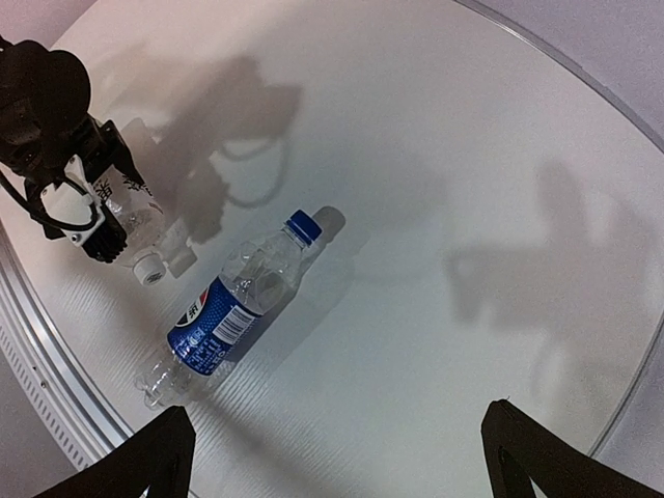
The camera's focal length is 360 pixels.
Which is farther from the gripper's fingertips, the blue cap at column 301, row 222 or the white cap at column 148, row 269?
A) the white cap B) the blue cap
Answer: A
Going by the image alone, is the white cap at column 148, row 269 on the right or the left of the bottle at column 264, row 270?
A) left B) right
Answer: A
